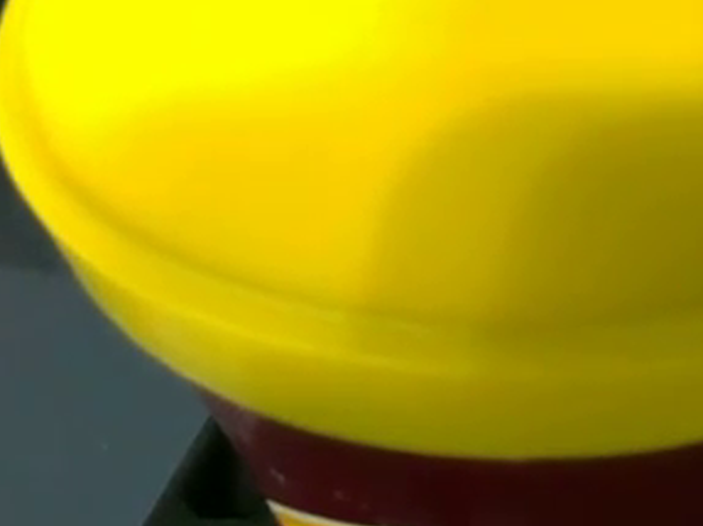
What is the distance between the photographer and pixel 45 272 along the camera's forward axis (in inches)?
12.77

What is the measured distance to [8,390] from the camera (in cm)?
28.9

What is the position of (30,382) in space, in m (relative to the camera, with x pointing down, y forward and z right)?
(0.042, 0.290, -0.109)

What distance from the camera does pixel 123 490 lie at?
0.257 m

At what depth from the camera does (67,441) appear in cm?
27.2

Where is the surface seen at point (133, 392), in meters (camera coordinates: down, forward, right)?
(0.044, 0.282, -0.072)

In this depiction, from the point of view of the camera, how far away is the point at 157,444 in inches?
10.51

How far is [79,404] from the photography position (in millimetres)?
281

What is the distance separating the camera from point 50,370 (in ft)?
0.959

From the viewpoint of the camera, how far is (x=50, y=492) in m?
0.260

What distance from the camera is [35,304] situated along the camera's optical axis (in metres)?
0.314

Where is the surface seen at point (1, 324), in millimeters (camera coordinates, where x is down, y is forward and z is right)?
(23, 309, -125)
